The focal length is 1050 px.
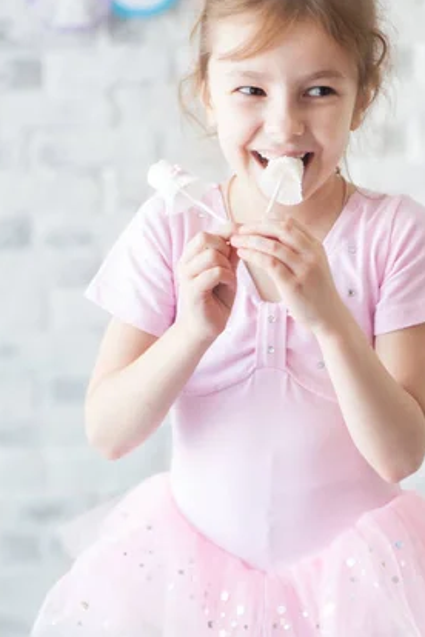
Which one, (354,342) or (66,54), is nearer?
(354,342)

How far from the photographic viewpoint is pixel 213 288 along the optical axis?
103cm

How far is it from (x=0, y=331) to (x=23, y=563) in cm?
48

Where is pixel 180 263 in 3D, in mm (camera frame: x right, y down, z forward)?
(-31, -54, 1043)

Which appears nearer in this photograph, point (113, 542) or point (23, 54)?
point (113, 542)

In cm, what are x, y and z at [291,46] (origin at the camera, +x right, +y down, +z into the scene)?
(8, -27, 105)

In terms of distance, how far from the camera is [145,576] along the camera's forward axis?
1.16 meters

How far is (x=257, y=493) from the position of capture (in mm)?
1163

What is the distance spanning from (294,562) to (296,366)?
8.4 inches

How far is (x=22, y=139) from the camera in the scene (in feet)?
6.58

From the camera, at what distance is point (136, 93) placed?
1.98 meters

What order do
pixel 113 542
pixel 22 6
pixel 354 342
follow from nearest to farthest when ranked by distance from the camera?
pixel 354 342, pixel 113 542, pixel 22 6

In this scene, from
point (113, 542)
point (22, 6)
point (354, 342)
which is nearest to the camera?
point (354, 342)

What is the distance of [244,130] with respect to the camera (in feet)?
3.50

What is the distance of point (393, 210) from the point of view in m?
1.15

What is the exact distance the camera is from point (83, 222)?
203 cm

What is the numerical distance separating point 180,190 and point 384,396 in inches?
11.7

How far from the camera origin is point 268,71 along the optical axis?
1049 mm

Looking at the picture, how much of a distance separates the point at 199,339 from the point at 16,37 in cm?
114

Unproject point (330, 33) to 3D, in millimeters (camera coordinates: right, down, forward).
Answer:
(120, -291, 1064)

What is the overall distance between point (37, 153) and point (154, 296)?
93 cm

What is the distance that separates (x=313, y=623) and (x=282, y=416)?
0.72ft
